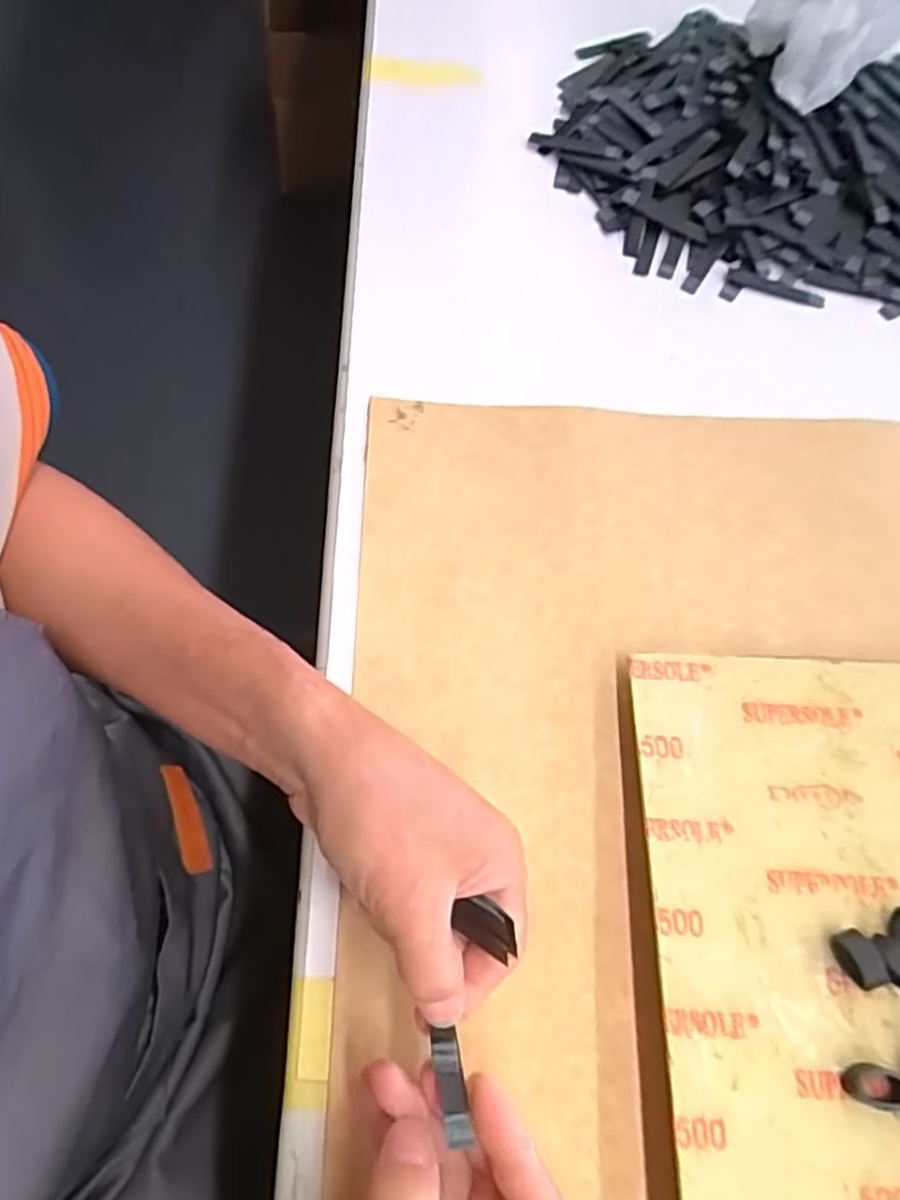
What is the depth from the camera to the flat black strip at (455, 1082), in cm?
24.5
